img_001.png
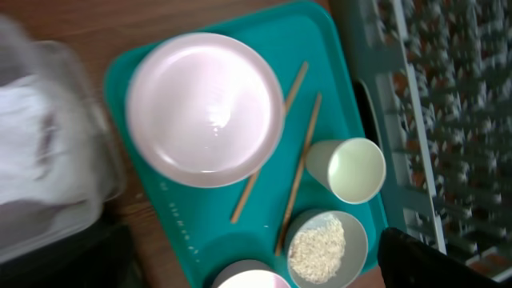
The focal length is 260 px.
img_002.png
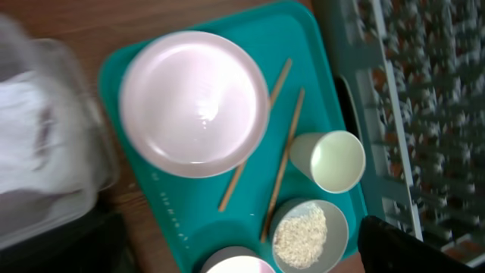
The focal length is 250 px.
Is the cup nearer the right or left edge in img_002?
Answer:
right
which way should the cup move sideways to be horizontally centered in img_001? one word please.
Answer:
left
